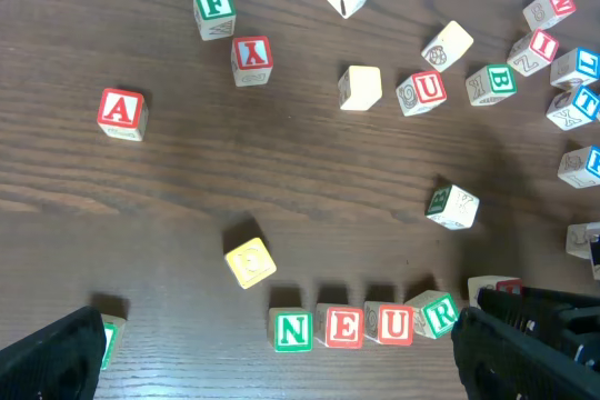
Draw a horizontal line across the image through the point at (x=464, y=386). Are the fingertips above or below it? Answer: Above
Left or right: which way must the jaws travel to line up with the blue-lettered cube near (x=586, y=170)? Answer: Right
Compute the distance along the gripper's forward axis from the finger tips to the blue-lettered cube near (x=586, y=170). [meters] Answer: About 0.264 m
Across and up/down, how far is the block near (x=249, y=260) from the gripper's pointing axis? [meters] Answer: Left: 0.020 m, down: 0.092 m
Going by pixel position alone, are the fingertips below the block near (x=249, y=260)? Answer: Yes
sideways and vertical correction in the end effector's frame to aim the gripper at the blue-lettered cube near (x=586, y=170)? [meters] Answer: Right: 0.310 m, down: 0.058 m
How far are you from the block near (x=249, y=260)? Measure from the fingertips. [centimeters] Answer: About 18.5 cm
